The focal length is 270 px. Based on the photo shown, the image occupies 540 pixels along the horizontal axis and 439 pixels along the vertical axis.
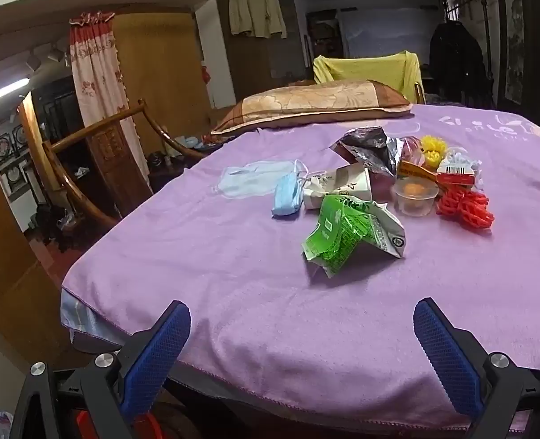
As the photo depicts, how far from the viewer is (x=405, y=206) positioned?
295mm

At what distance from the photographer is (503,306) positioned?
15.4 centimetres

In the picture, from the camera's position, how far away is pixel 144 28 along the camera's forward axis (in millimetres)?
1681

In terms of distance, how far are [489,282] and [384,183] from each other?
22.3cm

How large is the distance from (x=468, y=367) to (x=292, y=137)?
26.30 inches

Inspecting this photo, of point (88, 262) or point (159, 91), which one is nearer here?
point (88, 262)

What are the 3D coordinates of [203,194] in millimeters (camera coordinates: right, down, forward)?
(-114, -43, 461)

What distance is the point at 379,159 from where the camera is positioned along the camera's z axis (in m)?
0.325

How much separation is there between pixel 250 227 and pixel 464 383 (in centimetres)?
30.2

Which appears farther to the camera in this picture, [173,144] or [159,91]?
[159,91]

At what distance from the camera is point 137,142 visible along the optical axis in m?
1.835

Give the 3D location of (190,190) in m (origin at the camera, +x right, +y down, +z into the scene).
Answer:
(-0.147, -0.054, 0.489)

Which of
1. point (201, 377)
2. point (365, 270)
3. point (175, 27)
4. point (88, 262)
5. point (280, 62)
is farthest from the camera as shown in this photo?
point (280, 62)

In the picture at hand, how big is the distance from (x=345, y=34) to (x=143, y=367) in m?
5.605

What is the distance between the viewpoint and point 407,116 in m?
0.698

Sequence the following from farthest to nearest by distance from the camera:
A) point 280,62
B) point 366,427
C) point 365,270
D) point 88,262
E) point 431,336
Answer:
point 280,62
point 88,262
point 365,270
point 366,427
point 431,336

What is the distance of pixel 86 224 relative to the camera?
2.758 meters

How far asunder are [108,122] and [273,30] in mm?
1802

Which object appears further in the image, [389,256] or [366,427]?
[389,256]

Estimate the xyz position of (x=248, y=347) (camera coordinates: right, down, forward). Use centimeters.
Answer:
(-1.8, 9.4, 18.7)

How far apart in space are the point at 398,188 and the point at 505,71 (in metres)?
2.200

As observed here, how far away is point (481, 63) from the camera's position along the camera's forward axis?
157.7cm

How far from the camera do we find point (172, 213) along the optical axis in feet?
1.373
